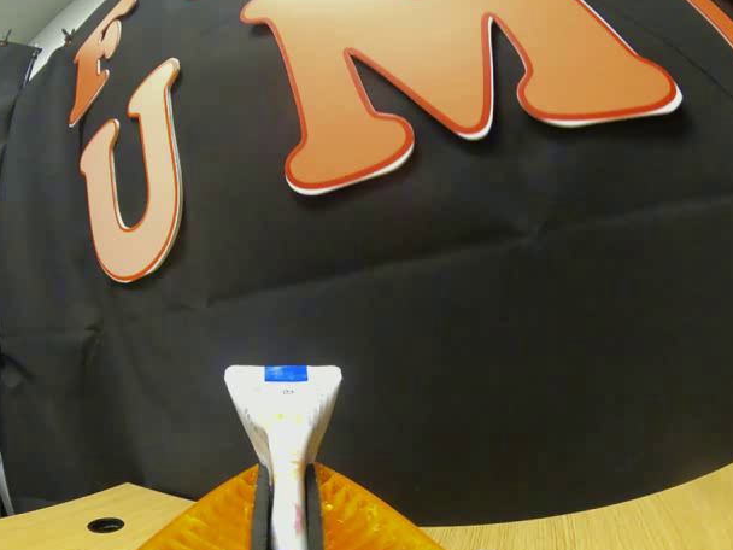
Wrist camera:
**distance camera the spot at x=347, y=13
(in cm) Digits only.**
28.6

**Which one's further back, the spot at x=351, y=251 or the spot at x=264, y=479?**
spot at x=351, y=251

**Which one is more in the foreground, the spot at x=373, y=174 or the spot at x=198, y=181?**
spot at x=373, y=174

